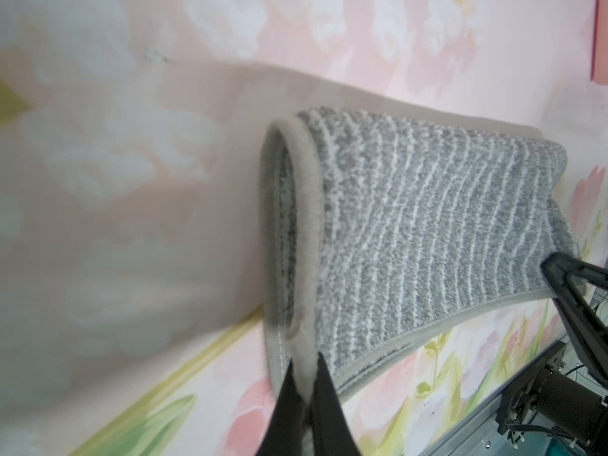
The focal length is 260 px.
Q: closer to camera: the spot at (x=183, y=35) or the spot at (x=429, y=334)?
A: The spot at (x=183, y=35)
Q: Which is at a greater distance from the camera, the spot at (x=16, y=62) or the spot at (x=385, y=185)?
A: The spot at (x=385, y=185)
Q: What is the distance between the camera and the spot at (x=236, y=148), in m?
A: Approx. 0.091 m
